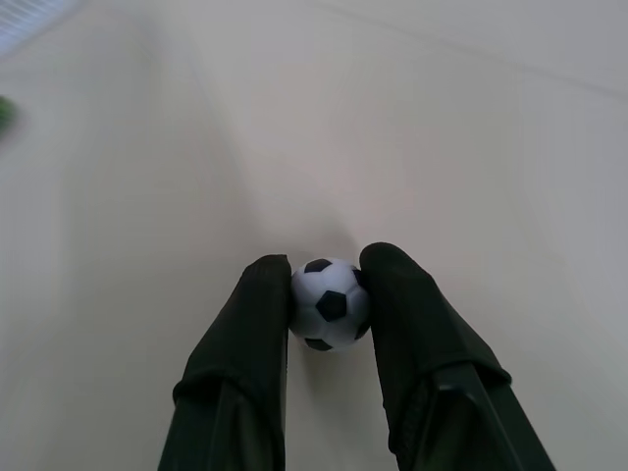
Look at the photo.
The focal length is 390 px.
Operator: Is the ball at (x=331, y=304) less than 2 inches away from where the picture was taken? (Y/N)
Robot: N
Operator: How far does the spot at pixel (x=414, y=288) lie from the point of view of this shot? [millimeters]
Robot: 73 millimeters
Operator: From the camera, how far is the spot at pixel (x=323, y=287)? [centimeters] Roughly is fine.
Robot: 8 centimeters
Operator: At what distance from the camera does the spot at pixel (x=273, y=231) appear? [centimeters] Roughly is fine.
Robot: 13 centimeters
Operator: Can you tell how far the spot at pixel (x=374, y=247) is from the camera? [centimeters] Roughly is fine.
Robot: 9 centimeters
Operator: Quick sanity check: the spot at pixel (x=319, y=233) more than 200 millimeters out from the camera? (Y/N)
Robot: N
